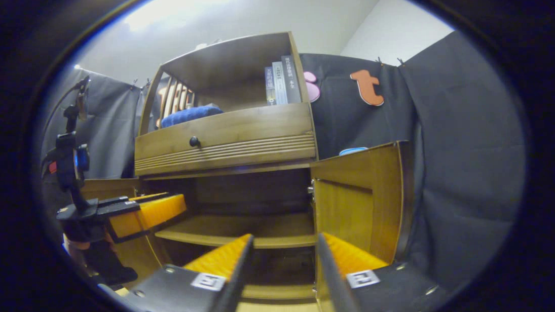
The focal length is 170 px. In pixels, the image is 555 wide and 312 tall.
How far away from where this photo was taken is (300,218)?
465 millimetres

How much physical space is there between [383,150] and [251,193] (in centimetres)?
52.7

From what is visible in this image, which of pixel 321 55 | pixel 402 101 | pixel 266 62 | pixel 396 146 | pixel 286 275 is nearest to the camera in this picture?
pixel 396 146

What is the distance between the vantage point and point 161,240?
1.110ft

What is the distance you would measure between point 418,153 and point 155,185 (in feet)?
3.89

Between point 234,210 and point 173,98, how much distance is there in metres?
0.63

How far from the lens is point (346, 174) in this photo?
0.479ft

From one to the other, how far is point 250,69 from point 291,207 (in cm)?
67.5

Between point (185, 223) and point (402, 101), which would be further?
point (402, 101)

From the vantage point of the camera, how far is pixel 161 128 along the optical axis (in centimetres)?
37.9

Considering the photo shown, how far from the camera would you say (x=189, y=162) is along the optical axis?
322 mm

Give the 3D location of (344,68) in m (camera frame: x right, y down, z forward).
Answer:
(0.387, -0.602, 0.777)

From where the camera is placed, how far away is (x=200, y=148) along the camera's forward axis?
325mm

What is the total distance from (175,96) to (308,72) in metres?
0.73

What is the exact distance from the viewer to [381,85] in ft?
2.41

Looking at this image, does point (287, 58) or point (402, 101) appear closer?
point (287, 58)

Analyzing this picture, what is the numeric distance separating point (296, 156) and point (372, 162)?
0.671ft

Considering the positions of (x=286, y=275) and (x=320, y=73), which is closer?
(x=286, y=275)

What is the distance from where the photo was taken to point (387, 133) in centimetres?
69.8

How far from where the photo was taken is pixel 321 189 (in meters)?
0.26

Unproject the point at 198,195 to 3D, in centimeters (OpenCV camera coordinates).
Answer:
(-32.1, 17.3, 58.0)

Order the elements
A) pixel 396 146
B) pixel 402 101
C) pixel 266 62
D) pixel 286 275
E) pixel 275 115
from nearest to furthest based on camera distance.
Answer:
pixel 396 146
pixel 275 115
pixel 286 275
pixel 266 62
pixel 402 101

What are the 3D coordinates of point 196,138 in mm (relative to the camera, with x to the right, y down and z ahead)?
(-176, -47, 323)
